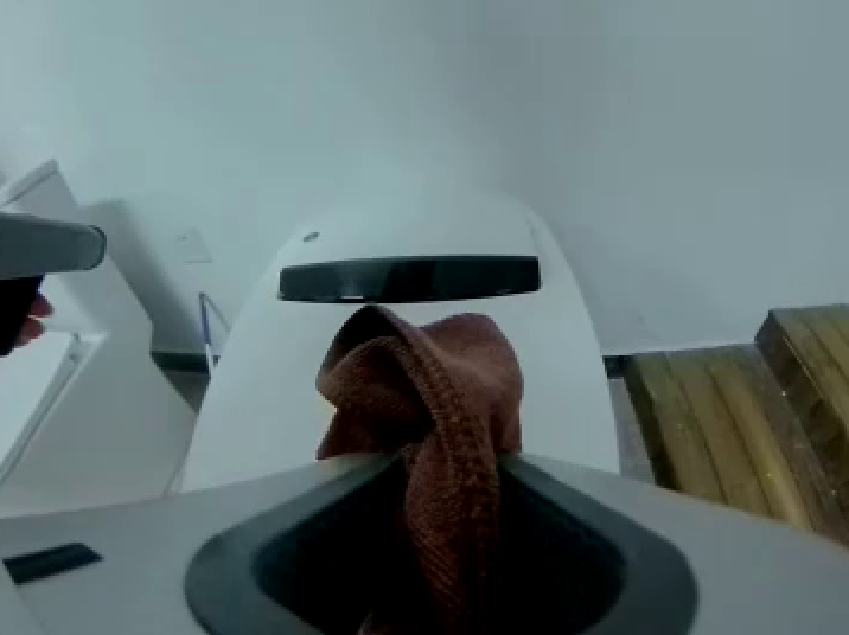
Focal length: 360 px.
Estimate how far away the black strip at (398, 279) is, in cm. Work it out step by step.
Real size ≈ 29.2 cm
Edges: (281, 279), (539, 279)
Apparent size = 539 - 281 = 258 px
Depth = focal length × real size / apparent size = 360 × 29.2 / 258 = 40.7 cm
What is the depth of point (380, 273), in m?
0.377
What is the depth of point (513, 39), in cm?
41.2
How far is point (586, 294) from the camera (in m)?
0.659
